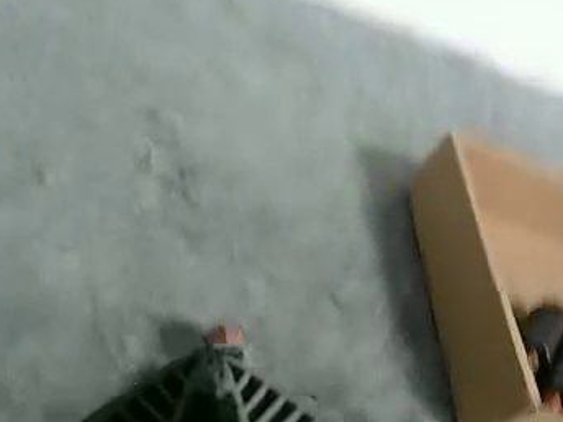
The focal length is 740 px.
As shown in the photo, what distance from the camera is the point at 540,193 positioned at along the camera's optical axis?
412 millimetres

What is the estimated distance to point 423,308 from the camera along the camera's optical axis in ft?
1.12

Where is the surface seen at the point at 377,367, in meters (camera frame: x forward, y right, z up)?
(0.301, 0.039, -0.064)

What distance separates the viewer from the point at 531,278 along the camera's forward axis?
0.40 meters

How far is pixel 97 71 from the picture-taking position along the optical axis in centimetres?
33.2

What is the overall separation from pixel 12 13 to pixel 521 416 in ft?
0.89

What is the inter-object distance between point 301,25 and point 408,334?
21.7 cm

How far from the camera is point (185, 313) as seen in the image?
0.879 feet

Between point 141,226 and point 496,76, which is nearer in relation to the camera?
point 141,226

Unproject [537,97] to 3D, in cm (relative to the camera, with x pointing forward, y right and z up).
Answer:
(57.0, 18.9, 8.4)

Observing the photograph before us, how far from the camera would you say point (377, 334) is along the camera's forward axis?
1.027 feet

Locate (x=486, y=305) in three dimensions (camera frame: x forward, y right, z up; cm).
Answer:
(30.9, 8.5, -3.9)

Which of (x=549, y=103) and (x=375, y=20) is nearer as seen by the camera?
(x=375, y=20)

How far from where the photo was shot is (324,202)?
0.35m

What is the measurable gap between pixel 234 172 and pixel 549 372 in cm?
16.7

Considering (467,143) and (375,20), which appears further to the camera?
(375,20)

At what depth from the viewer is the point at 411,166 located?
415 millimetres

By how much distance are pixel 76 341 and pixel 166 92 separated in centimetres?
14.8

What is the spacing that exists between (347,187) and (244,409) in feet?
0.88

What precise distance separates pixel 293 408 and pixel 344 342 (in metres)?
0.19

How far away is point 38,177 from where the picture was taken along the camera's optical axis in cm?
27.4

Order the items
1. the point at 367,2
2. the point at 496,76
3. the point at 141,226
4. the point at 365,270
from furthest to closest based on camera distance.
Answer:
the point at 496,76 > the point at 367,2 > the point at 365,270 > the point at 141,226

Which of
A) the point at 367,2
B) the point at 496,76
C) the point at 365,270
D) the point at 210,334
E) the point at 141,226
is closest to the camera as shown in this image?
the point at 210,334
